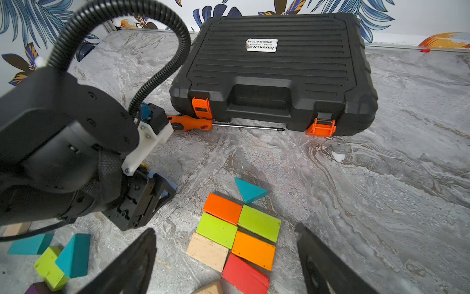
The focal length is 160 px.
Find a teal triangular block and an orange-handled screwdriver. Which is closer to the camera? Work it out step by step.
Teal triangular block: pixel (249, 190), depth ≈ 26.1 cm
Orange-handled screwdriver: pixel (190, 122), depth ≈ 34.8 cm
Comparison: 26.1 < 34.8
Closer to the camera: teal triangular block
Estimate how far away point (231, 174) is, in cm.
30.7
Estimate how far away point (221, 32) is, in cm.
39.8
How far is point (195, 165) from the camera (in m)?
0.326
